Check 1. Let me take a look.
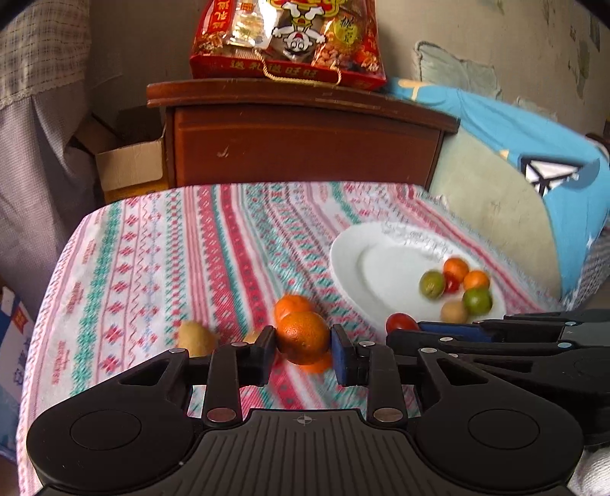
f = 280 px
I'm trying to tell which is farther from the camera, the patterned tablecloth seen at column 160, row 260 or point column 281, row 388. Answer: The patterned tablecloth seen at column 160, row 260.
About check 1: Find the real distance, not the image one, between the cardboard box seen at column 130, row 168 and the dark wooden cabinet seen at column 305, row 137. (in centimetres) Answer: Roughly 30.0 cm.
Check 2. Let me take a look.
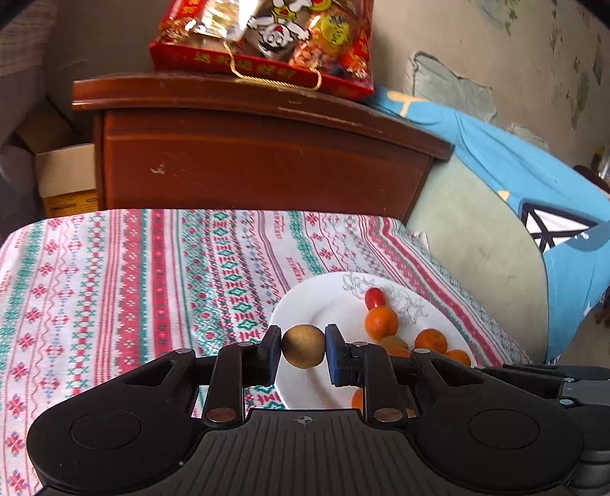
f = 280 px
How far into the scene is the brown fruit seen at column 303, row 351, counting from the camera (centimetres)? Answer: Roughly 14.0 cm.
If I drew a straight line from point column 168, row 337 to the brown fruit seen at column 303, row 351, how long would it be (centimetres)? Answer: Roughly 11.5 cm.
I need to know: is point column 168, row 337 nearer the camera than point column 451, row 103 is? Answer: Yes.
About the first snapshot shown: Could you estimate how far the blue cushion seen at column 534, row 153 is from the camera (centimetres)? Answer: Roughly 29.4 cm.
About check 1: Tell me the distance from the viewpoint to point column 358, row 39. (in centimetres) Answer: Roughly 43.9 cm.
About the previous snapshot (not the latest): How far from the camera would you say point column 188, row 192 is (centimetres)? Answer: Roughly 33.2 cm.
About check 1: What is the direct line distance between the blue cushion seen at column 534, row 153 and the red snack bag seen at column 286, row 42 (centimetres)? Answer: Roughly 46.5 cm.
